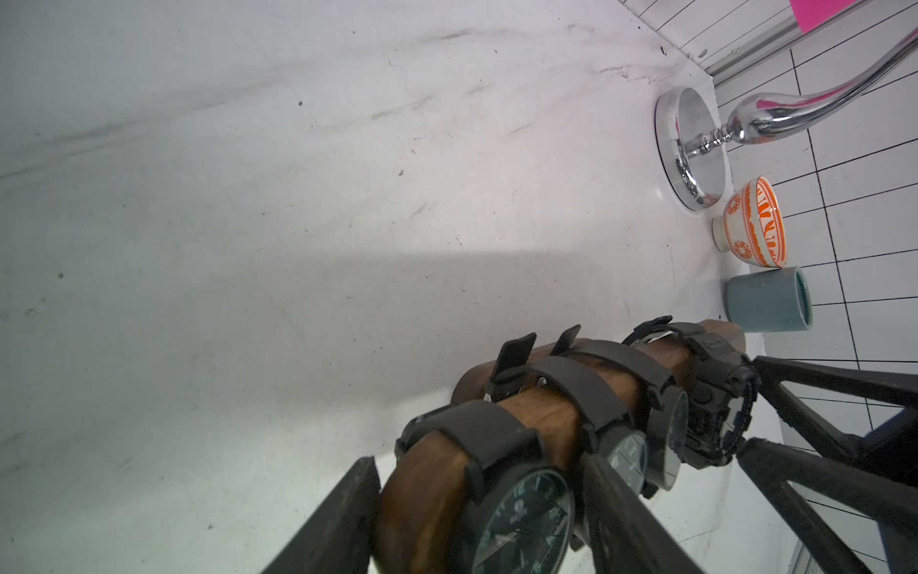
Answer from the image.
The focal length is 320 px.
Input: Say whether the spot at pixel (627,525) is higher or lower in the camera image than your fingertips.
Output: Lower.
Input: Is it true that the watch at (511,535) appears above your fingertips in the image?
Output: No.
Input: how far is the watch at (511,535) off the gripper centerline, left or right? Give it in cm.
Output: 0.9 centimeters right.
